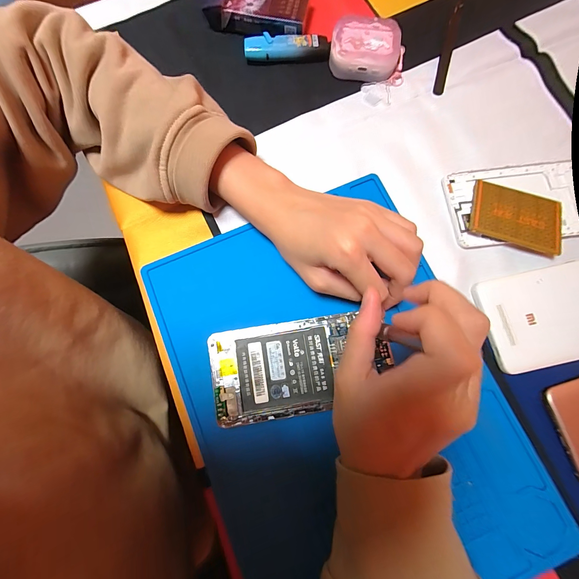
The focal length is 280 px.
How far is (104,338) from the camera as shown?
0.915 feet

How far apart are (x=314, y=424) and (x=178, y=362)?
11.9 centimetres

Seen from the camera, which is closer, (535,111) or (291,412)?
(291,412)

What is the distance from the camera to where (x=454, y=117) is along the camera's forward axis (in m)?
0.280

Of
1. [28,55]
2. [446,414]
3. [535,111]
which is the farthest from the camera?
[535,111]

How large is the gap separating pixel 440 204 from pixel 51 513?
15.53 inches

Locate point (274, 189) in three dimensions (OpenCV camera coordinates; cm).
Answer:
(-1.3, -7.7, 21.9)

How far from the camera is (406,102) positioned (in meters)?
0.283

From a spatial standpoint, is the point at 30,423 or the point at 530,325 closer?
the point at 30,423

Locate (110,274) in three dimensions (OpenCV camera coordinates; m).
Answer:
(-0.293, -0.023, 0.453)

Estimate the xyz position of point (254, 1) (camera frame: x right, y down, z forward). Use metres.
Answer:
(-0.037, -0.290, 0.283)

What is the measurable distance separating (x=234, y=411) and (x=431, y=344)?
158 mm

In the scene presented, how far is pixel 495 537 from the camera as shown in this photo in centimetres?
20.5

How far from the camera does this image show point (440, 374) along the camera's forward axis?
0.370 ft

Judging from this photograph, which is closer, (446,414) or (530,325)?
(446,414)

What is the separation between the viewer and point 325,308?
0.236 metres

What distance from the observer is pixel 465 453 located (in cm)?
21.8

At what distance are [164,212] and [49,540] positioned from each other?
0.853 feet

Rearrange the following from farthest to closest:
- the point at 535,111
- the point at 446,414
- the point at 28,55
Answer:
the point at 535,111 → the point at 28,55 → the point at 446,414

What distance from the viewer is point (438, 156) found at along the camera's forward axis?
269 millimetres

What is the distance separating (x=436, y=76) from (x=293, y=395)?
337 mm

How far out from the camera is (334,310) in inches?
9.23

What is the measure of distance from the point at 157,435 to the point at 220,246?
0.248 m
